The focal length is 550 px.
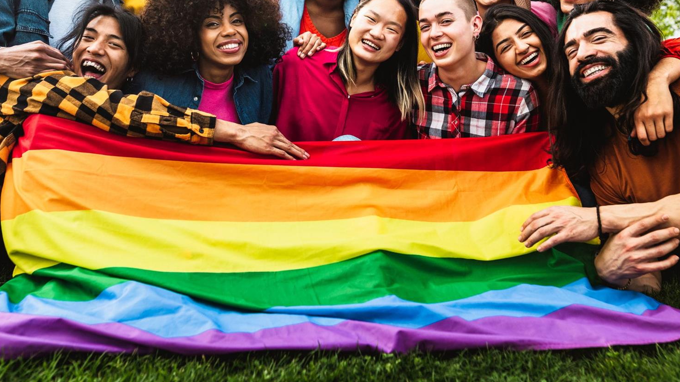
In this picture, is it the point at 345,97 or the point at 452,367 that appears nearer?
the point at 452,367

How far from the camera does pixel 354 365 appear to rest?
2442mm

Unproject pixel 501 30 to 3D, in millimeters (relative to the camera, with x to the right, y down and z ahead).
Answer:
(1305, -1299, 4389)

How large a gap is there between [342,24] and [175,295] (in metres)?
3.86

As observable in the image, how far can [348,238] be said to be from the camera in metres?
3.31

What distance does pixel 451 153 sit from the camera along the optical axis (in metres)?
3.92

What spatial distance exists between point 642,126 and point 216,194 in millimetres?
2688

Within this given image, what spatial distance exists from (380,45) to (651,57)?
6.57 ft

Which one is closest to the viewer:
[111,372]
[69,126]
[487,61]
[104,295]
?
[111,372]

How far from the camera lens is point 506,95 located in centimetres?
430

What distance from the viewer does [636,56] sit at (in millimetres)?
3442

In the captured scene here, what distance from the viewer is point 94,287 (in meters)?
2.92

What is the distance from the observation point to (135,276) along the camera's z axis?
2994mm

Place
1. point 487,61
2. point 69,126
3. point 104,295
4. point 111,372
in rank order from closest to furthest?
point 111,372 < point 104,295 < point 69,126 < point 487,61

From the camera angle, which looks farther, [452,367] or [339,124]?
[339,124]

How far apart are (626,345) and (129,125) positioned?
3.14 metres

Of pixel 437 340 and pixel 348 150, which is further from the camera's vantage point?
pixel 348 150

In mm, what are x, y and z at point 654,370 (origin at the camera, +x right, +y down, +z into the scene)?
(1435, 818, 2484)

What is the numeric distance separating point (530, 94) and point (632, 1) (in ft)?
5.36

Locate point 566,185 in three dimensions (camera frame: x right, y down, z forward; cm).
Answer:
(159, -4, 381)

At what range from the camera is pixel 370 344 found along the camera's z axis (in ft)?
8.42

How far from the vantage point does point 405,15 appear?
464 centimetres

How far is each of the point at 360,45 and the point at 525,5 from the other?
63.9 inches
